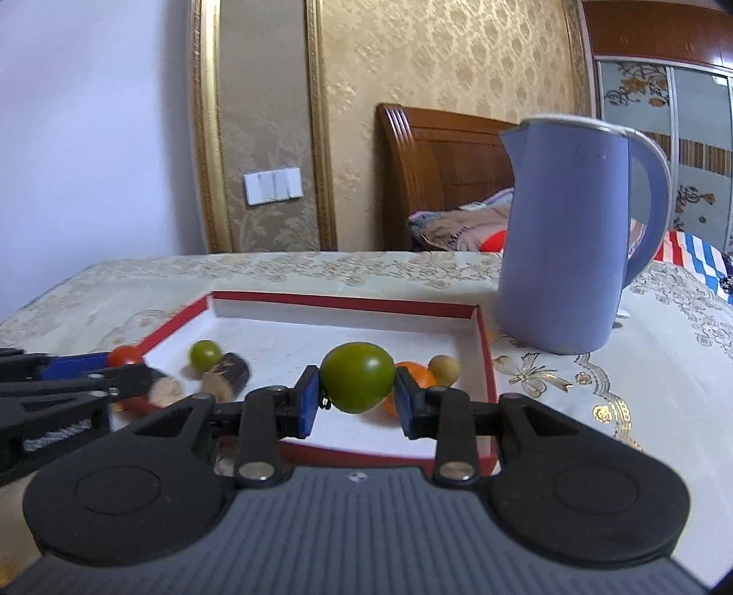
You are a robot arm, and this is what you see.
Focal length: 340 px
Q: Would the tall blue kettle at x=566, y=267 take up less of the picture if it were relocated to the round green tomato at x=357, y=372's position? Format: JSON
A: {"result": "no"}
Q: A robot computes the horizontal offset from the tall blue kettle at x=566, y=267 to the round green tomato at x=357, y=372 in image pixels, with x increasing rightward. Is that offset negative or positive? Format: JSON
A: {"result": "negative"}
Q: To tow the tall blue kettle at x=566, y=267 closer to the centre of the photo, which side of it should the rope be tied to, left or right? Format: JSON
A: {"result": "left"}
Q: If a background remover erased everything farther away than the nearer of the round green tomato at x=357, y=372 and the tall blue kettle at x=566, y=267, would the round green tomato at x=357, y=372 be erased? Format: JSON
A: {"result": "no"}
